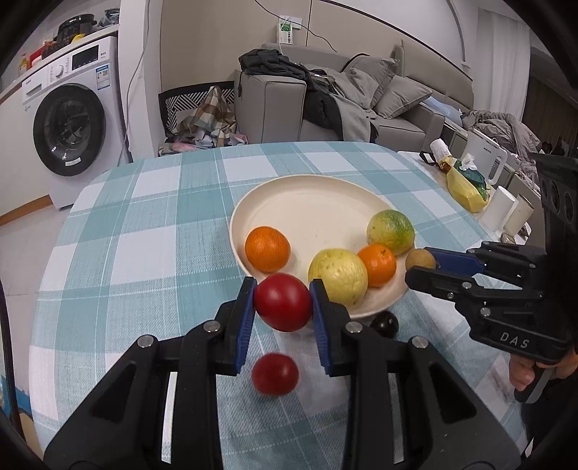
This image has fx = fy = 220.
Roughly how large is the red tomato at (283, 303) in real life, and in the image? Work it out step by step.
Real span ≈ 2.7 cm
Opposite edges: (265, 322), (303, 283)
Apparent span = √((303 - 265)² + (322 - 283)²) = 54 px
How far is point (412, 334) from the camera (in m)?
0.162
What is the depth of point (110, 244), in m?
0.202
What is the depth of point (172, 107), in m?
1.203
